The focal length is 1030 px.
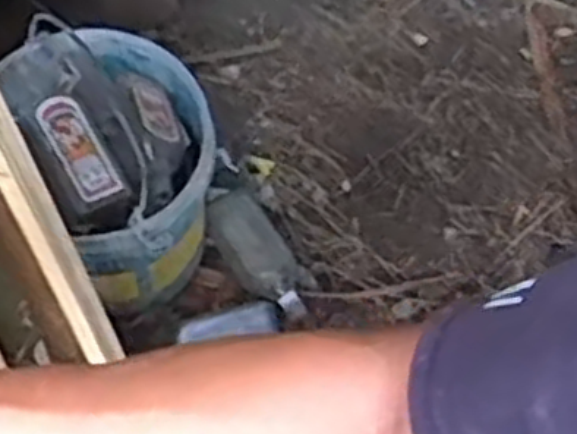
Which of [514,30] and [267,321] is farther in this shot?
[514,30]

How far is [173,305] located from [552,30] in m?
0.879

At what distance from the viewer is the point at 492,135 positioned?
1.770 meters

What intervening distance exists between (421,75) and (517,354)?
1.534 metres

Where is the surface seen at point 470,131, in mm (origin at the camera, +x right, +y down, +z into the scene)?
(313, -147, 1769)

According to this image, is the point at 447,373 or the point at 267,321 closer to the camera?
the point at 447,373

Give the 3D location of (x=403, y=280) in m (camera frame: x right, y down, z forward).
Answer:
(0.187, 0.103, 1.662)

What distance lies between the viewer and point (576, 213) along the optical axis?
1749 mm

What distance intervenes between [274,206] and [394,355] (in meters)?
1.280

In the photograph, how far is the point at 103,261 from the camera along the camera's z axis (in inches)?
51.66

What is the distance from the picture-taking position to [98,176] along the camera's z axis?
128.5 centimetres

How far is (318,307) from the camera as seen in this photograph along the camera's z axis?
1586 mm

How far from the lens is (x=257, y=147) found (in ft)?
5.669

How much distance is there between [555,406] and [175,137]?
1.104 meters

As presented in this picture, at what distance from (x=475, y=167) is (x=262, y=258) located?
421 millimetres

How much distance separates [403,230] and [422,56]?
0.341m

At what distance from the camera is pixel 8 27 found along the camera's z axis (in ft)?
5.551

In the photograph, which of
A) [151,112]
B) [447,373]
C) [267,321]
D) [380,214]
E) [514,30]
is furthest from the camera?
[514,30]

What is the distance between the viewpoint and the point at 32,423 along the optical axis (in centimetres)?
42.1

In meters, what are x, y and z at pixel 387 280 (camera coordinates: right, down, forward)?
(0.161, 0.104, 1.666)

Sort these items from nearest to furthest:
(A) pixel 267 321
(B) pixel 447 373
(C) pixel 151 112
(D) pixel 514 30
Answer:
1. (B) pixel 447 373
2. (C) pixel 151 112
3. (A) pixel 267 321
4. (D) pixel 514 30

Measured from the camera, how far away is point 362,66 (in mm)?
1822

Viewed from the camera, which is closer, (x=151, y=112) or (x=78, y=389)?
(x=78, y=389)
